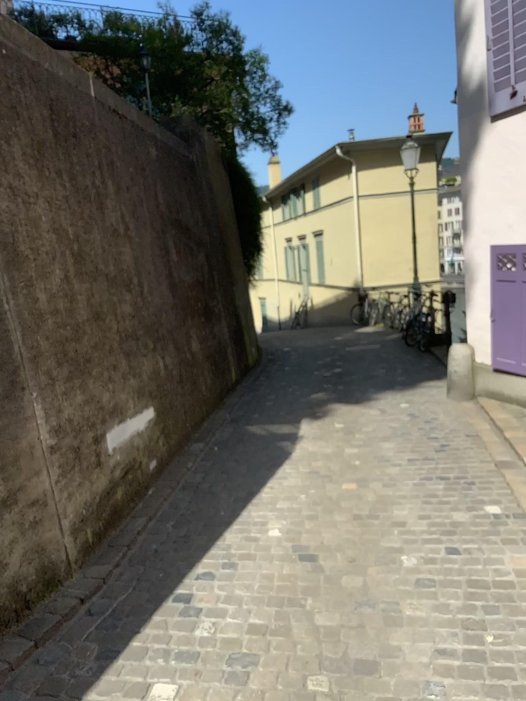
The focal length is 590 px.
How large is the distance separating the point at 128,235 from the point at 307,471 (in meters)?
2.25

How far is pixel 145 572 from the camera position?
2898 millimetres

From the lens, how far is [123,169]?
188 inches

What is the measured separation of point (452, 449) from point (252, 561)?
86.2 inches

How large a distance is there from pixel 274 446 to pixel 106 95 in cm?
313

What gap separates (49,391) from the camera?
2891 mm

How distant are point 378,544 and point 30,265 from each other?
223cm

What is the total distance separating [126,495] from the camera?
3.66 m

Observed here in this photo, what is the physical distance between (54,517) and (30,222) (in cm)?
146

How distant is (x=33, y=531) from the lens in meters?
2.61

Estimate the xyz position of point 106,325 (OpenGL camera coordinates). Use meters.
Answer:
(-1.01, 0.14, -3.80)

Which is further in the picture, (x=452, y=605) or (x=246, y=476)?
(x=246, y=476)

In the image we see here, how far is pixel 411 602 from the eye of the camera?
2.48 m

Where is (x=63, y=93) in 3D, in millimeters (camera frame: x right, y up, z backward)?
(-1275, 1620, -3750)

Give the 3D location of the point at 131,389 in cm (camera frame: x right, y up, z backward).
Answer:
(-92, -28, -411)

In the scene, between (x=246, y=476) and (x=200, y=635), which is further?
(x=246, y=476)

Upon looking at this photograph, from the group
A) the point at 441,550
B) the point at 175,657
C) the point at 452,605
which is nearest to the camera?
the point at 175,657

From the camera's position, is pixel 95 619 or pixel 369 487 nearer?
pixel 95 619

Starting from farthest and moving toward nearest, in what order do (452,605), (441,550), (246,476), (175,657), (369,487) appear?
1. (246,476)
2. (369,487)
3. (441,550)
4. (452,605)
5. (175,657)

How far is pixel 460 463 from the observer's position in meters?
4.18

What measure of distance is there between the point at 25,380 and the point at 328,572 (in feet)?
5.44

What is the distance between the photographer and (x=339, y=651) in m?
2.19

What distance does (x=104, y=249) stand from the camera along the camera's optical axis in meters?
3.96
